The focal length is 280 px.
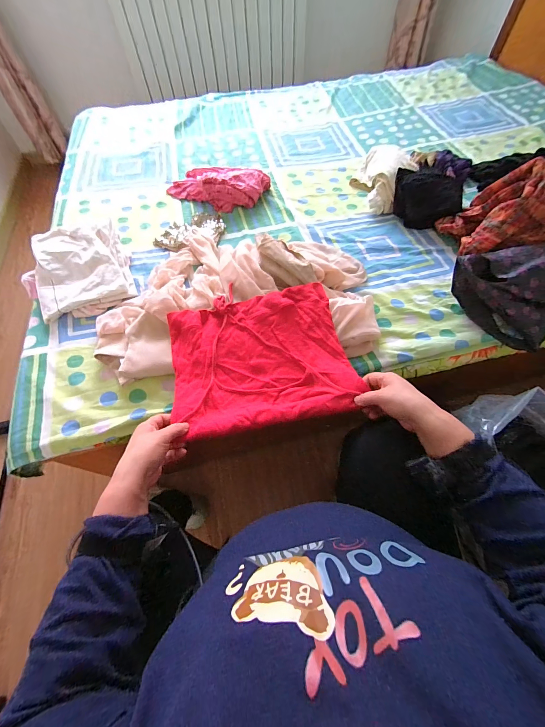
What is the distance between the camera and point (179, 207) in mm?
879

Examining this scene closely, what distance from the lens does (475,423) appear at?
1.734 ft

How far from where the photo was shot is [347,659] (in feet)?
0.693

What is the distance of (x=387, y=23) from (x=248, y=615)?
2.637 metres

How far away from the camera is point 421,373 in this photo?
61.7cm

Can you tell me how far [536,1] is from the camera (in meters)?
1.194

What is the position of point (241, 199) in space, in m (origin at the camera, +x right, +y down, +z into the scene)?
(-0.093, -0.488, 0.842)

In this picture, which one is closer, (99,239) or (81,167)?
(99,239)

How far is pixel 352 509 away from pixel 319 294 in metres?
0.414

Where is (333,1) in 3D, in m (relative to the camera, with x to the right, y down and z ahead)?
(0.319, -1.898, 1.485)

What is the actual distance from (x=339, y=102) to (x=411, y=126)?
0.341 m

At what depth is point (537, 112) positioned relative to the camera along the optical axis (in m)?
1.099

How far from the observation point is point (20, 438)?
0.540 m

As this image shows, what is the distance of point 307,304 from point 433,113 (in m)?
1.191

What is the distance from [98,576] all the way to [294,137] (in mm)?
1367

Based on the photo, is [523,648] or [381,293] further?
[381,293]

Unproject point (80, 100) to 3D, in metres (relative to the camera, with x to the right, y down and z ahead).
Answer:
(-1.069, -1.465, 1.579)

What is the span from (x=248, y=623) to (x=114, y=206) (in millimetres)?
1061

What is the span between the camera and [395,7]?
1.568 m

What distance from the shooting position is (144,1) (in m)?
1.345

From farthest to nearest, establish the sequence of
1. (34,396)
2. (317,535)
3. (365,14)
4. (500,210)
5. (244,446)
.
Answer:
(365,14)
(244,446)
(500,210)
(34,396)
(317,535)

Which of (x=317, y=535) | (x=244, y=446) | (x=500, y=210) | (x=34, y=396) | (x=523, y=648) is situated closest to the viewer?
(x=523, y=648)

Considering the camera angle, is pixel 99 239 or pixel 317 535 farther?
pixel 99 239
